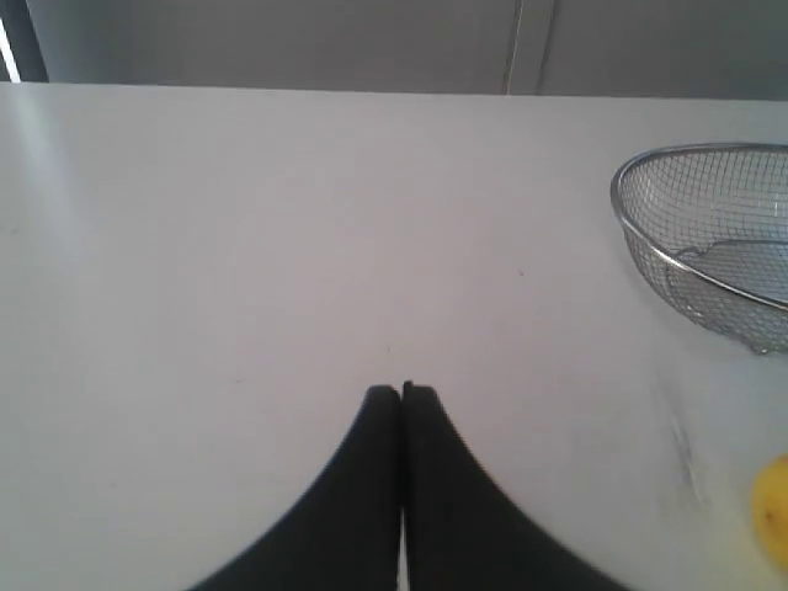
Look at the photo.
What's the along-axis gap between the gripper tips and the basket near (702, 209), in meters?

about 0.348 m

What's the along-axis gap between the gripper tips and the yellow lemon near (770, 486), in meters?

about 0.106 m

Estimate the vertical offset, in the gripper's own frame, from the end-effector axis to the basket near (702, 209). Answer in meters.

down by 0.049 m

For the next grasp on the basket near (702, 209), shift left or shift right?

right

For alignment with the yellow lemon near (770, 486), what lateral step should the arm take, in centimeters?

right by 15.5 cm

